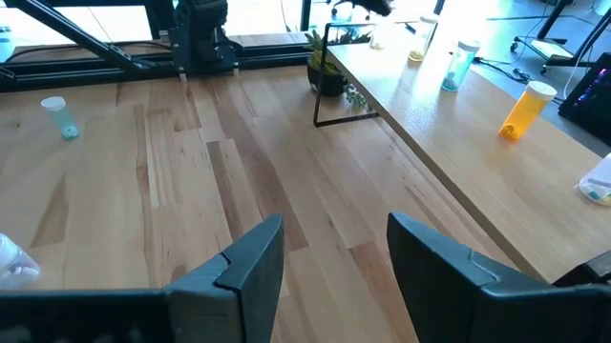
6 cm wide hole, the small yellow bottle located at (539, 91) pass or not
yes
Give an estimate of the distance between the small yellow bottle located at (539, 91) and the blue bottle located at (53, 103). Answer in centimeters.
60.3 cm
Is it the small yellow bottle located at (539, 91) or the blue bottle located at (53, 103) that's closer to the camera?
the small yellow bottle
